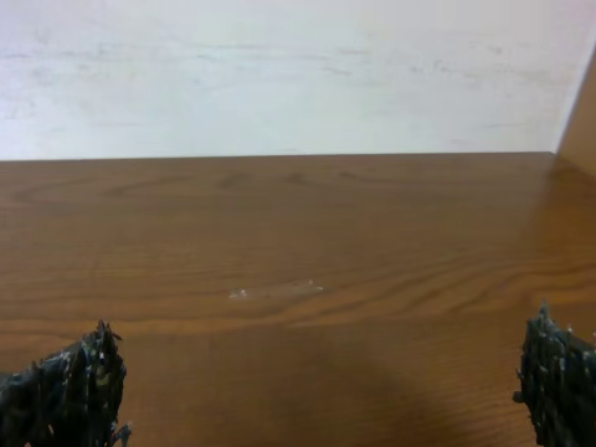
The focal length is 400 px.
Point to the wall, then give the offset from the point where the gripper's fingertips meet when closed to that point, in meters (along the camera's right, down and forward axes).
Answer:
(266, 75), offset (-0.046, -0.239, 0.460)

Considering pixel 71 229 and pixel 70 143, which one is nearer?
pixel 71 229

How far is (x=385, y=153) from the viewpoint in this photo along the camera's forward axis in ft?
2.105

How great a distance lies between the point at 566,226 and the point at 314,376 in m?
0.383

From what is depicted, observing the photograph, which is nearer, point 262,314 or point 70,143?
point 262,314

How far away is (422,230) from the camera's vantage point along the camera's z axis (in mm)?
454

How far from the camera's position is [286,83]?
564mm

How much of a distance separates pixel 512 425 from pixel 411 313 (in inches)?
4.32

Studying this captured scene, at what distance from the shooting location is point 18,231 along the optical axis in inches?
17.01

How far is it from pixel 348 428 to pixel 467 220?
1.024ft

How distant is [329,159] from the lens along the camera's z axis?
0.613 m

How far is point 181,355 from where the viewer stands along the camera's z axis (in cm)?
29.7

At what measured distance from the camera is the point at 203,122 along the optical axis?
1.887 ft

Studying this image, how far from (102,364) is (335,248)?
33.8cm

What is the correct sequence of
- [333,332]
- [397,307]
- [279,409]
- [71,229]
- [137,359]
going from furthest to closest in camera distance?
[71,229] → [397,307] → [333,332] → [137,359] → [279,409]

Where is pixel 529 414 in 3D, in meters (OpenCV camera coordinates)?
(0.049, 0.041, 0.084)

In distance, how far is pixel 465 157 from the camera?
64.1cm

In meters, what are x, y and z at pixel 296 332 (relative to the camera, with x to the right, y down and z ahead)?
(-0.001, 0.086, 0.318)
